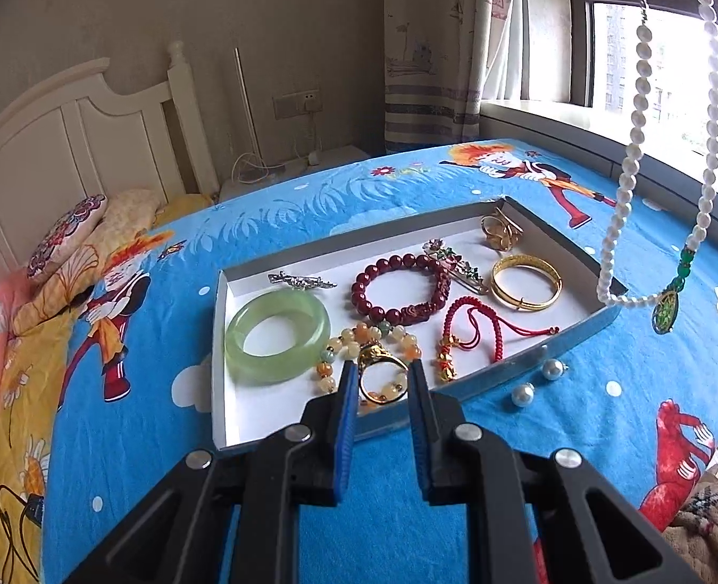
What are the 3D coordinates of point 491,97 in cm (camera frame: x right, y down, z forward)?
(33.9, -51.3, 70.2)

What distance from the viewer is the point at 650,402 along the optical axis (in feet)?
0.477

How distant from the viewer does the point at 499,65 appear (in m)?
0.634

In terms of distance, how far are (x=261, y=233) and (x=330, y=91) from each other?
0.923 meters

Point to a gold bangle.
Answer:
[527, 281]

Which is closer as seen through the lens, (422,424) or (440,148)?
(422,424)

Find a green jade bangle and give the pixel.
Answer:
(277, 337)

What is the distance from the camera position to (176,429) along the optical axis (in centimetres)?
18.9

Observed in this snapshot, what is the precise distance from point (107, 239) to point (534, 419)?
987mm

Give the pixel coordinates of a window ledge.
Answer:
(677,175)

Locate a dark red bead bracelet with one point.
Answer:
(401, 289)

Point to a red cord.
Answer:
[470,332]

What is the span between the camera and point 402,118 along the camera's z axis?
88.2 cm

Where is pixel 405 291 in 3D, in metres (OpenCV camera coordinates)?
(0.037, 0.000, 0.261)

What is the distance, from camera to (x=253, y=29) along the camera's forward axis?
31.58 inches

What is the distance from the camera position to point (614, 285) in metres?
0.197

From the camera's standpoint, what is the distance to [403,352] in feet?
0.693

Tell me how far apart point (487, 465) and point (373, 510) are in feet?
0.357

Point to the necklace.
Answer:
(633, 149)

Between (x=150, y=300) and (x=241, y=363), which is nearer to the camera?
(x=241, y=363)

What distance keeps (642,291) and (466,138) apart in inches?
24.68

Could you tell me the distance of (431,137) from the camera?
877mm

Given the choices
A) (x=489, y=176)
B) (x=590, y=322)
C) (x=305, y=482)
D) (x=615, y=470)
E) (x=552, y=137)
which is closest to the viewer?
(x=305, y=482)
